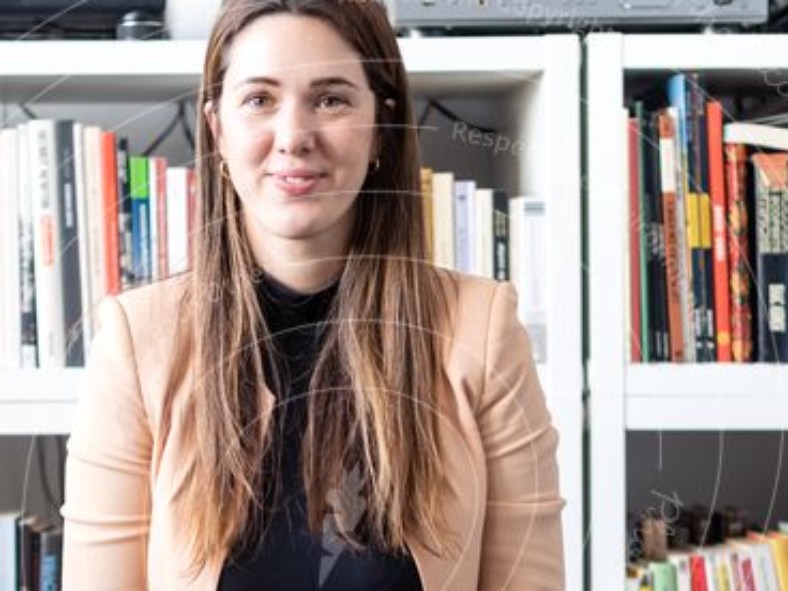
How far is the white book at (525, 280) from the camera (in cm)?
219.3
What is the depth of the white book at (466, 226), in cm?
220.5
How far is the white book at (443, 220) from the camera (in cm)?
219.3
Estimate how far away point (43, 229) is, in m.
2.174
